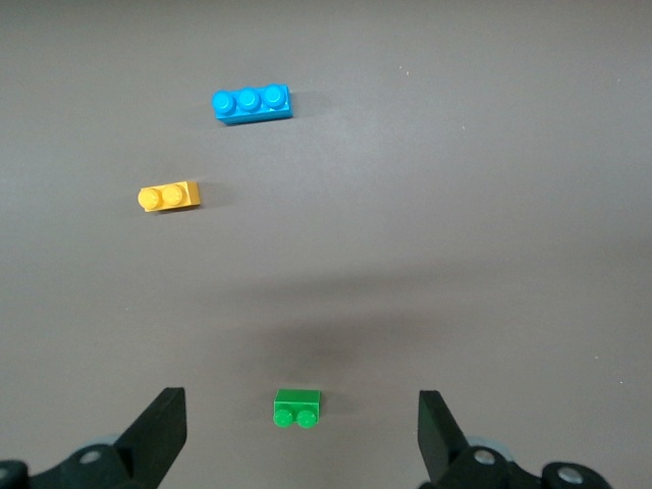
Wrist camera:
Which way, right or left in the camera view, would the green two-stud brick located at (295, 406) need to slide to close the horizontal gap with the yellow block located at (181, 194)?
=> left
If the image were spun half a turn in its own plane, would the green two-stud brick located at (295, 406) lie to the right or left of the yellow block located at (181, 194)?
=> left
